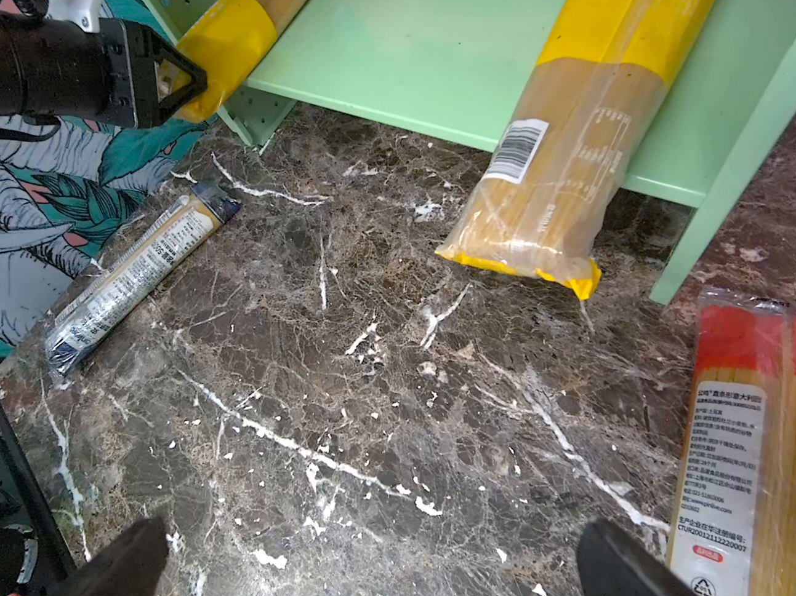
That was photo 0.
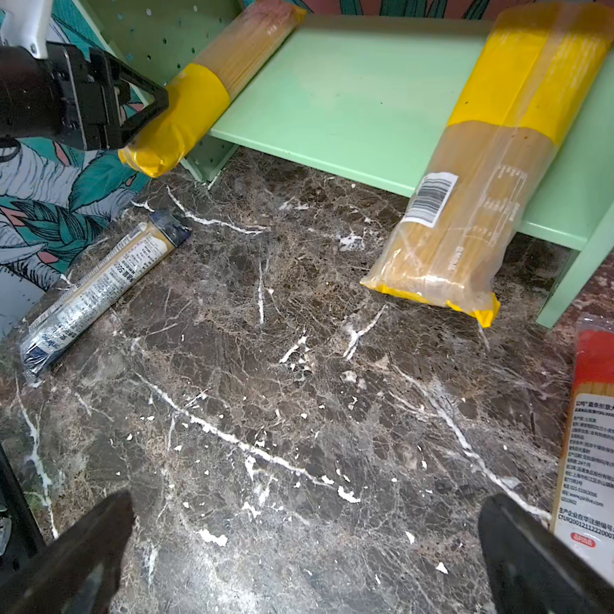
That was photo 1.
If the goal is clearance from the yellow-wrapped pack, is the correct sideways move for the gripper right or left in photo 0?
Right
